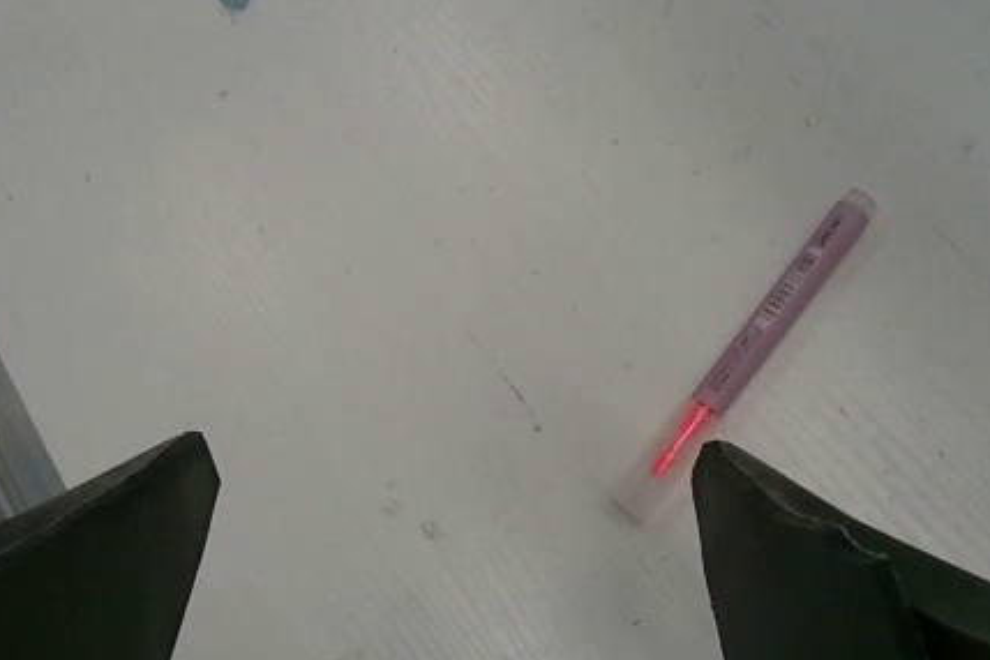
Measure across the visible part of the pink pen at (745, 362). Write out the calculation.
Real span ≈ 12.1 cm
Edges: (629, 514), (871, 199)
Apparent span = sqrt((871 - 629)^2 + (514 - 199)^2) = 397 px
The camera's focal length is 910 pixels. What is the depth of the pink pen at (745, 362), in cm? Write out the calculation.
Distance = focal length * real span / apparent span = 910 * 12.1 / 397 = 27.7 cm
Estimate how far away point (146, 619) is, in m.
0.123
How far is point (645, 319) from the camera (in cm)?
29.0
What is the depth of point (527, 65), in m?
0.320
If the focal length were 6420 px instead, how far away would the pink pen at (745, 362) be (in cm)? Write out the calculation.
Distance = focal length * real span / apparent span = 6420 * 12.1 / 397 = 195.7 cm
